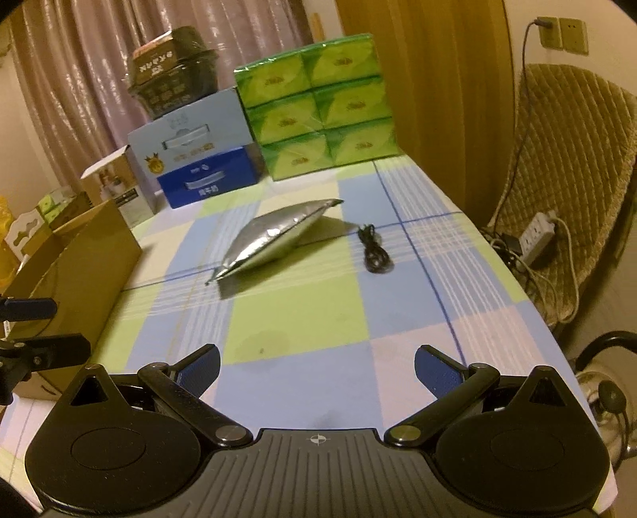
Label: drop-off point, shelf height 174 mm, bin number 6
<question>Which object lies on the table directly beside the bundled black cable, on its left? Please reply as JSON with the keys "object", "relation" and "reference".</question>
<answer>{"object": "silver pouch", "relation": "next to", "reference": "bundled black cable"}</answer>
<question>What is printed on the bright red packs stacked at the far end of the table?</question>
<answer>The stacked packs are green, not red.</answer>
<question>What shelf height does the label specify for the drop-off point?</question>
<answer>The label specifies a shelf height of 174 mm.</answer>
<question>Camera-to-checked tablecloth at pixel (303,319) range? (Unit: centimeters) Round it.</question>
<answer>30 centimeters</answer>
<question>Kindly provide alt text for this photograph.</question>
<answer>A black two-fingered gripper faces a table with a checked cloth, on which various packages and a coiled cable rest.</answer>
